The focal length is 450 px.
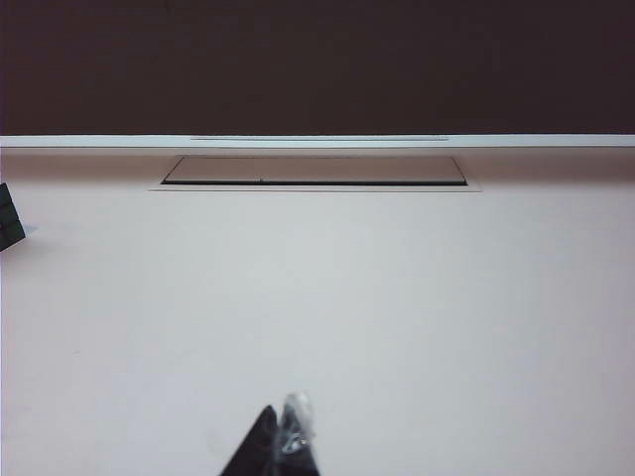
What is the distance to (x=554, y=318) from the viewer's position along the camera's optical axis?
0.33 meters

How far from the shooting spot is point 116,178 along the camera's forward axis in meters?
0.57

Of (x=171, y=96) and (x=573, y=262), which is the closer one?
(x=573, y=262)

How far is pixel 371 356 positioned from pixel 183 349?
0.13 metres

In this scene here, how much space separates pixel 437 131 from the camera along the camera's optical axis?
2.060 feet

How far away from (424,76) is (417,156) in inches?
4.03

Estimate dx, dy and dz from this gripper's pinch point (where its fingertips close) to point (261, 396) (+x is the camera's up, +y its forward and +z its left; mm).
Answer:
(-60, 181, 29)

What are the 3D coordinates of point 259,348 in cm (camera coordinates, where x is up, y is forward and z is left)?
(-7.7, 31.1, 4.4)

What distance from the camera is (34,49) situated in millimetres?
588

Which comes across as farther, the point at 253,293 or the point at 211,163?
the point at 211,163

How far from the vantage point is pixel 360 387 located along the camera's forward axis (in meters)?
0.28

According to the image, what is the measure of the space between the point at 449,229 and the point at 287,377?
239 millimetres

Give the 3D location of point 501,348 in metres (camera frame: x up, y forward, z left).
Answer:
(-0.076, 0.308, -0.121)

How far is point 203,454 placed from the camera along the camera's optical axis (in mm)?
244

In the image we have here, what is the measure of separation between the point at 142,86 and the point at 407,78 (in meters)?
0.35

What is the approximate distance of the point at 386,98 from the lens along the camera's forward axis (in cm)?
60.5

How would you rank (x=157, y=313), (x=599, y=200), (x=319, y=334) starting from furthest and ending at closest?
(x=599, y=200), (x=157, y=313), (x=319, y=334)

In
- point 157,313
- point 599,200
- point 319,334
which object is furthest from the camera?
point 599,200

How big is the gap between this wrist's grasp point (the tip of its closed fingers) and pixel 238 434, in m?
0.18

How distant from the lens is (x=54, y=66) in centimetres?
59.9

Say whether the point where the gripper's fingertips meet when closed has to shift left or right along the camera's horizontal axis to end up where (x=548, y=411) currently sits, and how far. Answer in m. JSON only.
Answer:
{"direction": "right", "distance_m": 0.140}

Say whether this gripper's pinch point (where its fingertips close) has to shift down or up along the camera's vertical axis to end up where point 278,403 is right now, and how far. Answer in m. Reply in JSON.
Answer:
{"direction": "down", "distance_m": 0.063}

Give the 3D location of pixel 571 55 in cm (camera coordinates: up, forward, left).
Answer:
(22.7, 56.7, -31.1)

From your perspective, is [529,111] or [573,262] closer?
[573,262]

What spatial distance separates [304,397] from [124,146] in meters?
0.53

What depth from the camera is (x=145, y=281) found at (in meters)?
0.38

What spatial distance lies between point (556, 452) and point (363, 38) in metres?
0.49
